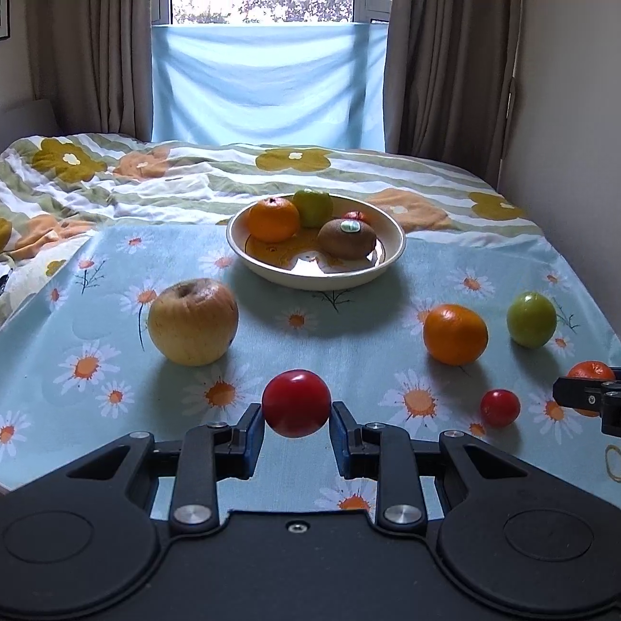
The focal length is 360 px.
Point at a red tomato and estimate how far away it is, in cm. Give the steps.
Location: (296, 401)
Edge pixels: (262, 403), (330, 403)
Apparent size = 330 - 262 = 68 px
Physical size ≈ 2.8 cm
Depth = focal length * physical size / apparent size = 360 * 2.8 / 68 = 14.8 cm
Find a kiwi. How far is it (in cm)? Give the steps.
Location: (349, 240)
Edge pixels: (319, 232), (374, 245)
Apparent size = sqrt((374 - 319)^2 + (245 - 232)^2) = 57 px
Physical size ≈ 6.3 cm
Depth = focal length * physical size / apparent size = 360 * 6.3 / 57 = 39.8 cm
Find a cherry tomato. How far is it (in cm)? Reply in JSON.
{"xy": [500, 406], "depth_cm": 23.5}
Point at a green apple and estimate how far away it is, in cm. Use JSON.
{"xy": [530, 313], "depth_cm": 28.4}
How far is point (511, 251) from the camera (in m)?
0.469
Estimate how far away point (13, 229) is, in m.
0.771
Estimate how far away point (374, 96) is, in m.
1.375
